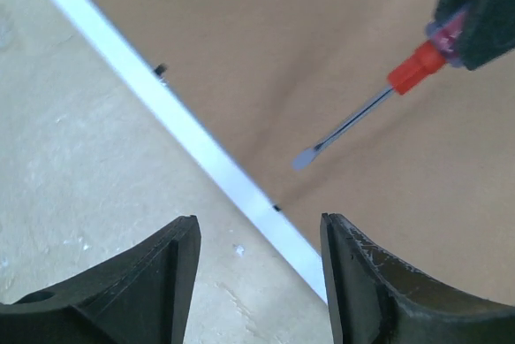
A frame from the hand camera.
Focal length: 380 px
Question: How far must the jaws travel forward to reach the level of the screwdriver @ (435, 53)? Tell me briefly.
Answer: The approach-axis offset between the TCP and the screwdriver @ (435, 53) is 4.1 cm.

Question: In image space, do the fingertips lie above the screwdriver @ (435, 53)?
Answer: No.

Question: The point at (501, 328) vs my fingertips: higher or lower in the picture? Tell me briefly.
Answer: The point at (501, 328) is lower in the picture.

